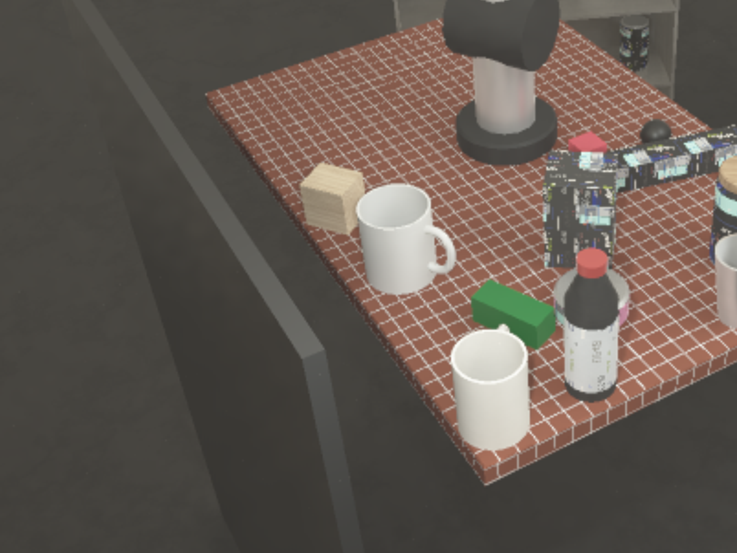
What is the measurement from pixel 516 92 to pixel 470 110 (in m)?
0.108

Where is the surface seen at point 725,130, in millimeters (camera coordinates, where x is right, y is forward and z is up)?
(468, 1448, 191)

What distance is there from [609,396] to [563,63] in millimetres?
685

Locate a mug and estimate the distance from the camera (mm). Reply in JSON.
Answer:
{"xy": [400, 248], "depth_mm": 1295}

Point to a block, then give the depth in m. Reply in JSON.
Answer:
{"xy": [514, 312], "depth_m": 1.242}

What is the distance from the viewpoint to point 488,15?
1393mm

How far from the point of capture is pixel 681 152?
1.422 m

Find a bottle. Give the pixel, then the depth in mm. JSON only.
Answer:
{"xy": [591, 330], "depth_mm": 1110}

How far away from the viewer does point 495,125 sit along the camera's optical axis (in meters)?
1.502

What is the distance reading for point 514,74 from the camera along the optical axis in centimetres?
144.7

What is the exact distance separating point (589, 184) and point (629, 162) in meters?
0.186

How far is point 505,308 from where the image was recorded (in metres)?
1.249

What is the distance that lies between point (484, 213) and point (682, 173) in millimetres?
264

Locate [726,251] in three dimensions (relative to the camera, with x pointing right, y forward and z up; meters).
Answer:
(0.394, 1.219, 0.027)

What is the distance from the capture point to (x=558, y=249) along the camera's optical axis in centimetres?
132.5

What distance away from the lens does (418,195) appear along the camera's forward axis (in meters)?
1.332

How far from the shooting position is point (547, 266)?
1.346 metres

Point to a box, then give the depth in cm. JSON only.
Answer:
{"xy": [578, 206], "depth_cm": 127.5}
